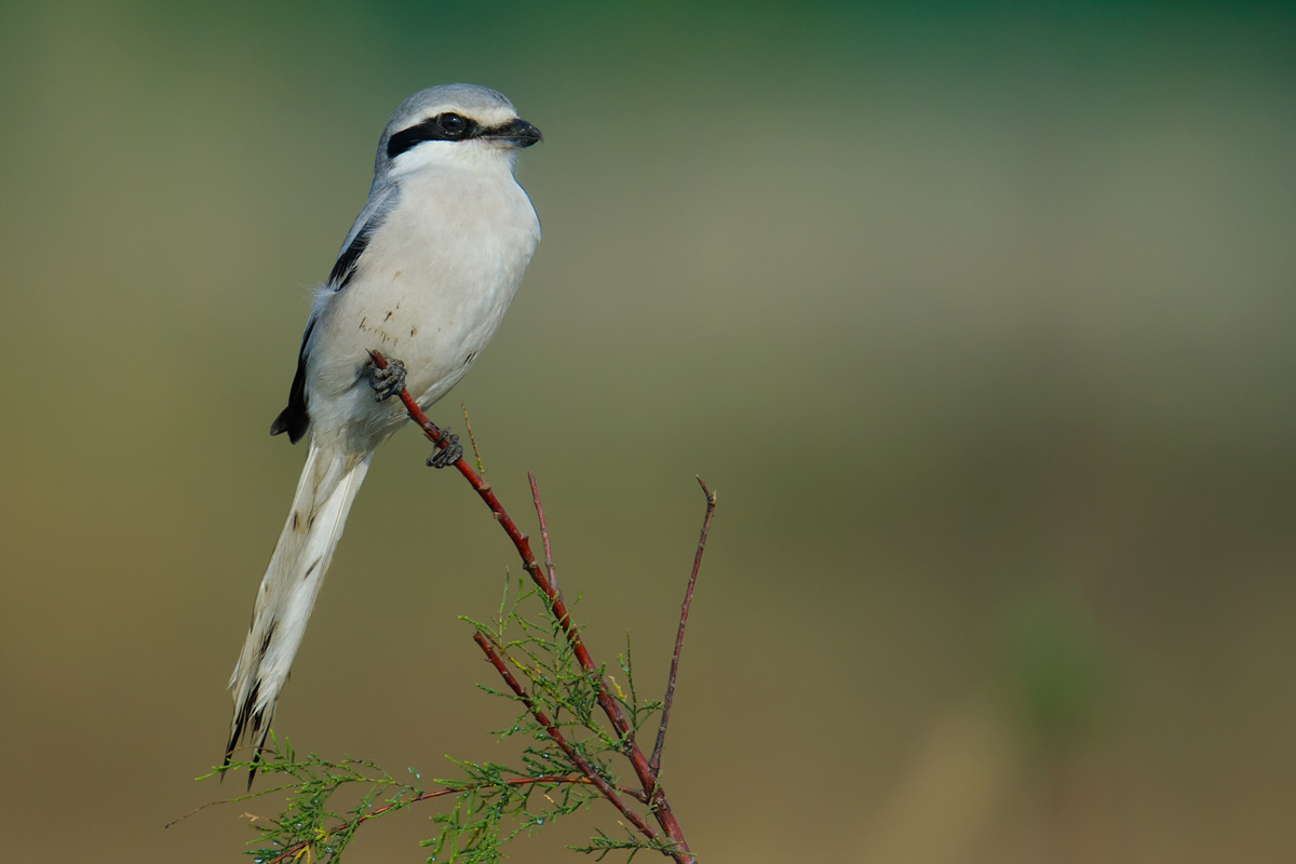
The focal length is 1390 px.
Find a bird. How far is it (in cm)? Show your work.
Location: (401, 312)
Endpoints: (225, 764), (488, 90)
Size in pixels = √((488 − 225)² + (764 − 90)²) = 723 px
Real size ≈ 26.5 cm
Depth = focal length × real size / size in pixels = 1390 × 26.5 / 723 = 50.9 cm
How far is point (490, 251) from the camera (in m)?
0.497
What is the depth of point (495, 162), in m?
0.526
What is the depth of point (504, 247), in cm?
50.0
